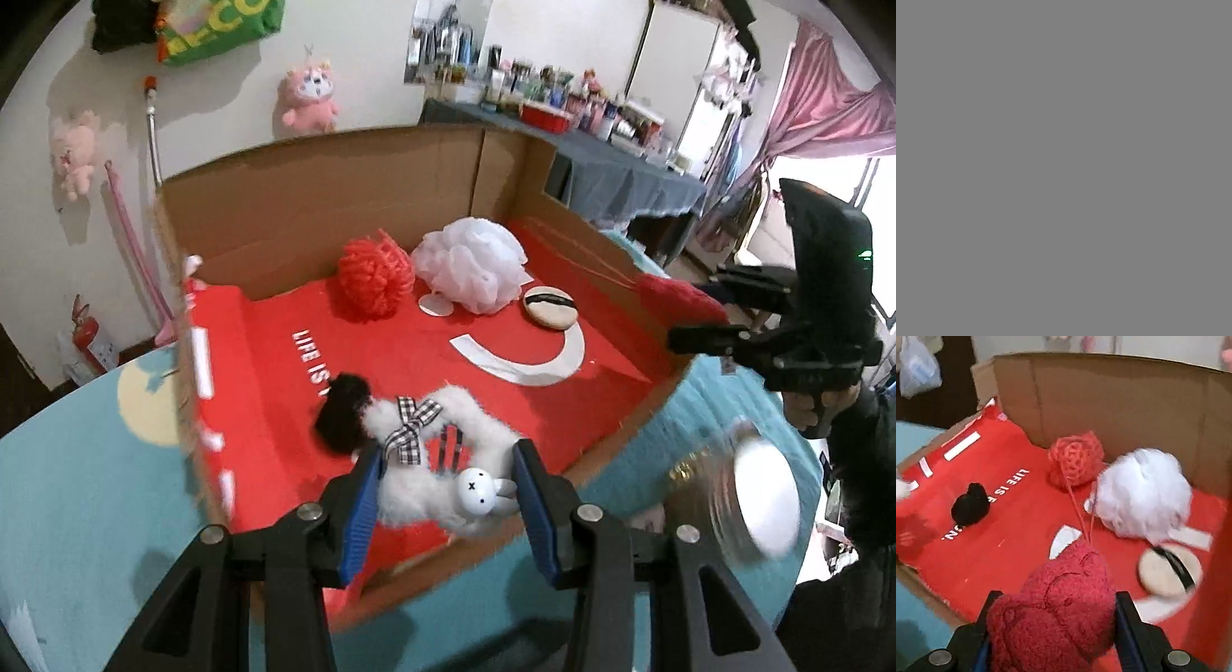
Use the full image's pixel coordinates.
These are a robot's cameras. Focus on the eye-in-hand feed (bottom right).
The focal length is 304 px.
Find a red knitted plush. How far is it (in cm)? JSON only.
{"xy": [1055, 631], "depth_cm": 8.9}
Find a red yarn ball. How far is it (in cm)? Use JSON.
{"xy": [1077, 456], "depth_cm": 30.2}
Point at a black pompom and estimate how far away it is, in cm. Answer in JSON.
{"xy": [971, 503], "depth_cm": 30.4}
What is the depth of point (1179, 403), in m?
0.266
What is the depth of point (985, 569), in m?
0.269
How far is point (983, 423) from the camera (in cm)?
39.5
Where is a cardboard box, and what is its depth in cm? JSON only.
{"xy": [1138, 400], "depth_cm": 29.2}
